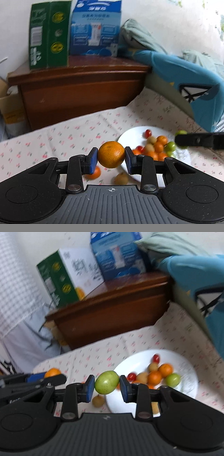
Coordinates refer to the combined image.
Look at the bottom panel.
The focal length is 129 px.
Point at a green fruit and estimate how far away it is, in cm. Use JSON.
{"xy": [107, 382], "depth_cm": 13.8}
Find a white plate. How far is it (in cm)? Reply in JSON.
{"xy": [186, 387], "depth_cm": 21.8}
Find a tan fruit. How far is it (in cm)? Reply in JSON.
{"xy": [98, 401], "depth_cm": 26.6}
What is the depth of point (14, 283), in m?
0.508
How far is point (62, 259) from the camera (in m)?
0.323
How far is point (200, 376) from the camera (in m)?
0.224
